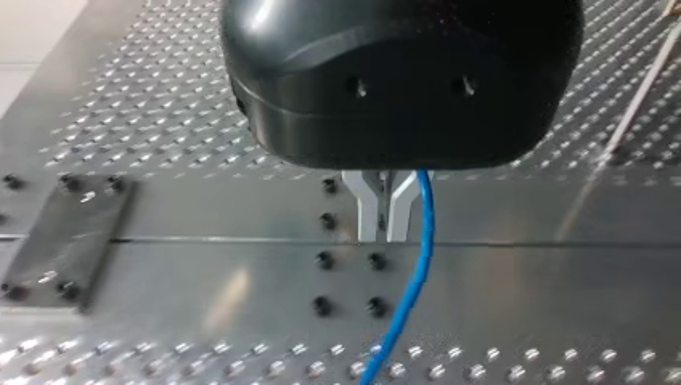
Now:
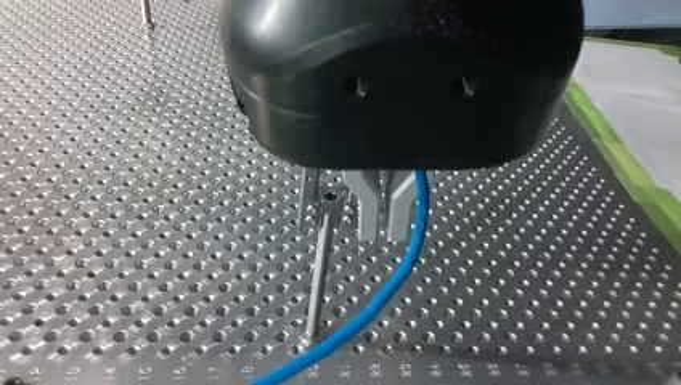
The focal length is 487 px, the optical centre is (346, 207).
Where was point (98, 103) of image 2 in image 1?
out of view
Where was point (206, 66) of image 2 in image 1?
out of view
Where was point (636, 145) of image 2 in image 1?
out of view
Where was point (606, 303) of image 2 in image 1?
out of view
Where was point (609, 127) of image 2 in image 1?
out of view
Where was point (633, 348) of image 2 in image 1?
out of view
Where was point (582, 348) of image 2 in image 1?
out of view
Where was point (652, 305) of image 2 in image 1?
out of view
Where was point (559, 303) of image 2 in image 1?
out of view
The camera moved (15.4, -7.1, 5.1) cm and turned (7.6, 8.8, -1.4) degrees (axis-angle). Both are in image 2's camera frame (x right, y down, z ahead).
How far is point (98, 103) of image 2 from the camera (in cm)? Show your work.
Match in image 1: out of view, so can't triangulate
Depth ≈ 49.9 cm
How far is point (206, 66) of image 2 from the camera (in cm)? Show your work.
Match in image 1: out of view, so can't triangulate
Depth ≈ 58.8 cm
